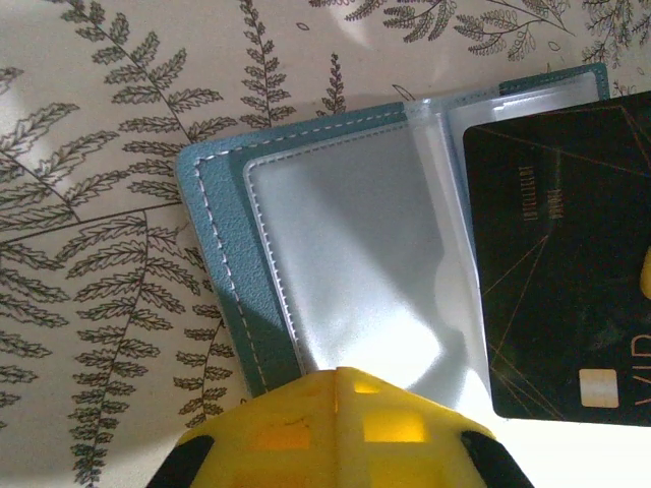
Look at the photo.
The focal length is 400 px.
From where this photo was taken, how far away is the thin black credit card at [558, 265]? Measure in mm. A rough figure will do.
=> 102
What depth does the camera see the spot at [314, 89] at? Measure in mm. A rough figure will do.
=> 98
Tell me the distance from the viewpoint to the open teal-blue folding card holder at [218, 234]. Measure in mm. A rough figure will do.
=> 82
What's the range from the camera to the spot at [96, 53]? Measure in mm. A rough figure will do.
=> 76
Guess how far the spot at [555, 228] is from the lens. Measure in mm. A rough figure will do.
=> 101
